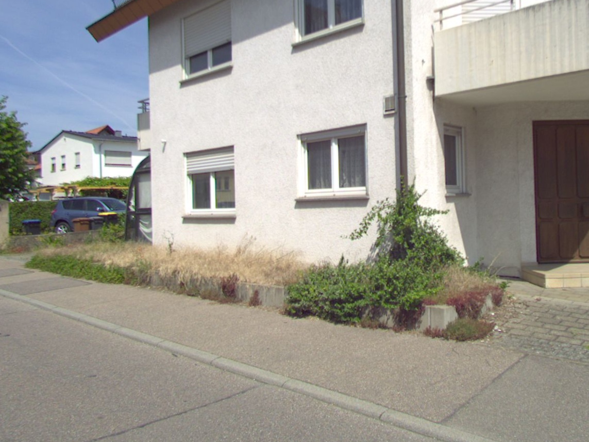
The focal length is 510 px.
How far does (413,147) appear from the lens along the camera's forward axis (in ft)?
21.9

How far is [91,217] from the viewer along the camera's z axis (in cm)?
1911

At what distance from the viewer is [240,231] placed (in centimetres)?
935

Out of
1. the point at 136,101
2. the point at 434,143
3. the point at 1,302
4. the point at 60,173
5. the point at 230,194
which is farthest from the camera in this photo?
the point at 60,173

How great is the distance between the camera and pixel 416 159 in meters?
6.68

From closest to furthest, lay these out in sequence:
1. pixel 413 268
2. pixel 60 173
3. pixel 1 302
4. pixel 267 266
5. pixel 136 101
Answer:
pixel 413 268 → pixel 267 266 → pixel 1 302 → pixel 136 101 → pixel 60 173

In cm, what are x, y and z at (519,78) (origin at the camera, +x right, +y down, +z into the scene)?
(276, -170, 602)

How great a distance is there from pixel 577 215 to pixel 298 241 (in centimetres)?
429

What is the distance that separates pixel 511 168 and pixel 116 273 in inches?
284

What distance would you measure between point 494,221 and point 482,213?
0.25m

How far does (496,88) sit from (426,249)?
232 cm

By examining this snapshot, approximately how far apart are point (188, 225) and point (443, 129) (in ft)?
18.2

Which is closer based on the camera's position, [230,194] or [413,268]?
[413,268]

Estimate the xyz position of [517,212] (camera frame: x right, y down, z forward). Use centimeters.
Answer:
(333, -13, 741)

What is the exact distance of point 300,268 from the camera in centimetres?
785

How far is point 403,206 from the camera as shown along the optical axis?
21.9 feet

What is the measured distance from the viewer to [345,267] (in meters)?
7.50

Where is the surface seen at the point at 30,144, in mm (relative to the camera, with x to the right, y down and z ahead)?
(-13917, -3981, 28404)

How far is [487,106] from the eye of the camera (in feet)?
25.3

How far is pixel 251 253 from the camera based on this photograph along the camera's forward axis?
916 centimetres

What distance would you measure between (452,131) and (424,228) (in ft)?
6.10

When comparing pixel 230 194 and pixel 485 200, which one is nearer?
pixel 485 200

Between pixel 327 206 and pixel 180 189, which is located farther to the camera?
pixel 180 189
